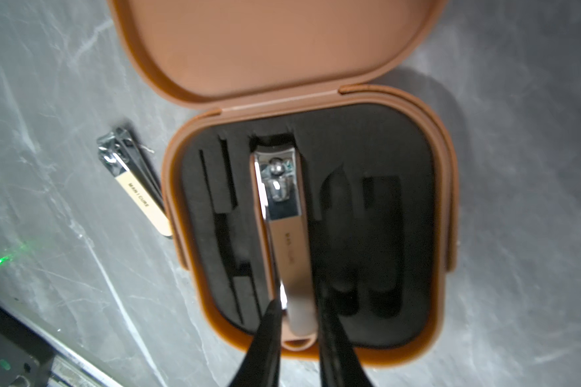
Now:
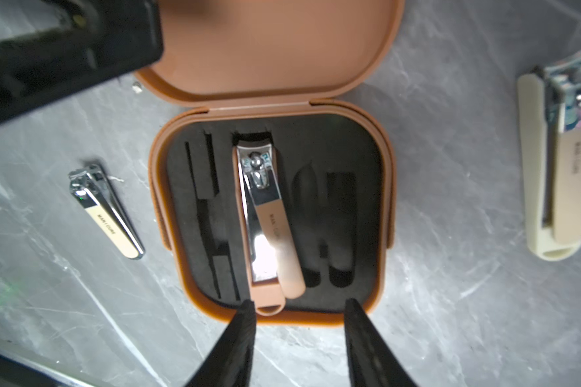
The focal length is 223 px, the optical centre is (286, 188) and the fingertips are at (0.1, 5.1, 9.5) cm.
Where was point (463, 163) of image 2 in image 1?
[579, 197]
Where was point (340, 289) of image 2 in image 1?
[384, 320]
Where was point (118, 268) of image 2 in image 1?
[133, 246]
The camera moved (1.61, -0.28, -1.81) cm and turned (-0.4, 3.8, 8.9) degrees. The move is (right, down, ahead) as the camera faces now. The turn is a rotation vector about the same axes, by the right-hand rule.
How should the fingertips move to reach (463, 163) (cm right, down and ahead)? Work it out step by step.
Match in image 1: (579, 197)
Lens distortion: small
Without the rotation = (579, 197) rotated by (0.4, -3.8, -8.9) degrees = (540, 154)
Parallax in x = 540 − 463 = 77 px
Pixels from centre = 540 − 286 = 254 px
Depth = (focal length × move right − pixels from centre × move ahead) / parallax = (223 × 1.61 − 254 × (-1.81)) / 77 = (359.03 − (-459.74)) / 77 = 818.77 / 77 = 10.6 cm
Right of the camera = (x − centre x) × depth / focal length = (463 − 286) × 10.6 / 223 = 8.4 cm
Down from the camera = (y − centre y) × depth / focal length = (163 − 188) × 10.6 / 223 = -1.2 cm
Offset = (right, down, depth) − fingertips = (8.4, -1.2, 10.6) − (0.1, 5.1, 9.5) = (8.3, -6.3, 1.1) cm
If I closed now, would that point be between the fingertips? no
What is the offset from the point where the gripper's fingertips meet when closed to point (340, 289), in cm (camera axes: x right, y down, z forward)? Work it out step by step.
Match in image 1: (384, 320)
Lens distortion: small
Without the rotation = (384, 320) rotated by (0.4, -3.8, -8.9) degrees = (385, 299)
Parallax in x = 385 − 340 = 45 px
Pixels from centre = 385 − 286 = 99 px
Depth = (focal length × move right − pixels from centre × move ahead) / parallax = (223 × 1.61 − 99 × (-1.81)) / 45 = (359.03 − (-179.19)) / 45 = 538.22 / 45 = 12.0 cm
Right of the camera ≈ 2.9 cm
Down from the camera ≈ 5.1 cm
Offset = (right, down, depth) − fingertips = (2.9, 5.1, 12.0) − (0.1, 5.1, 9.5) = (2.8, 0.0, 2.5) cm
If I closed now, would that point be between the fingertips? no
